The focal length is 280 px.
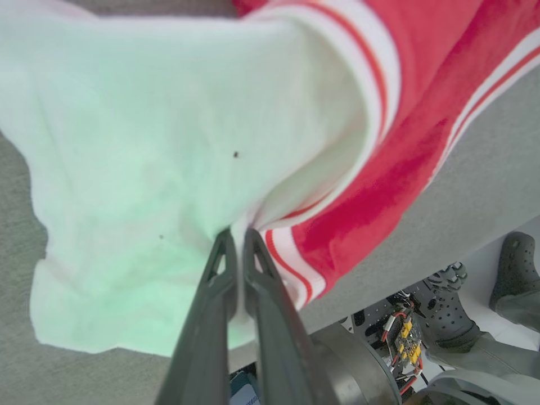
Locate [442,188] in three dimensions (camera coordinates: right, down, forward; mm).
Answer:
(122, -10, 208)

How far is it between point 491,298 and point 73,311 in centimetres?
108.8

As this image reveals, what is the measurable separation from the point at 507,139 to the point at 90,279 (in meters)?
0.290

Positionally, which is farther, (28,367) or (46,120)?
(28,367)

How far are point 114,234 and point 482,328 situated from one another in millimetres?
1122

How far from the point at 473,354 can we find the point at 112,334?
32.81 inches

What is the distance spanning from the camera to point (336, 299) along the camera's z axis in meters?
0.205

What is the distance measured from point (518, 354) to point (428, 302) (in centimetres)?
29.5

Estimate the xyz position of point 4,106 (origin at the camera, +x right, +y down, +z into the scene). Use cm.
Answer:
(-9.0, -3.3, 8.2)

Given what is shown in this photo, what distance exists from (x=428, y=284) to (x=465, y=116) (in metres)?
0.427

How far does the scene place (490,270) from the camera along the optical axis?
0.835 metres

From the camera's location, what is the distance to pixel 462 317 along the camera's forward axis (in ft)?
2.356

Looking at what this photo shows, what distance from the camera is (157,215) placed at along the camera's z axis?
11.1 centimetres

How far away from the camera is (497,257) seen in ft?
2.727

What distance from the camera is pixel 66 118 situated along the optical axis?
8.8cm

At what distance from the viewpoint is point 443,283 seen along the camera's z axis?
0.518 metres

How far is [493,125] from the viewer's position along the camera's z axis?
8.20 inches

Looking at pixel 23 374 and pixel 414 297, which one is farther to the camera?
pixel 414 297

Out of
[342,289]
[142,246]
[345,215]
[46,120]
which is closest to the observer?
[46,120]

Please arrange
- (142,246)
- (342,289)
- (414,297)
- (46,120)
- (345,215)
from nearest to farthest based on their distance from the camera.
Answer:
(46,120) → (142,246) → (345,215) → (342,289) → (414,297)

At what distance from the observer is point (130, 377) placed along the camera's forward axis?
0.159 meters

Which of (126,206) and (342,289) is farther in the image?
(342,289)

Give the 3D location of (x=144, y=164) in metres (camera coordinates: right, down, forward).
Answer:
(-0.048, -0.015, 0.102)
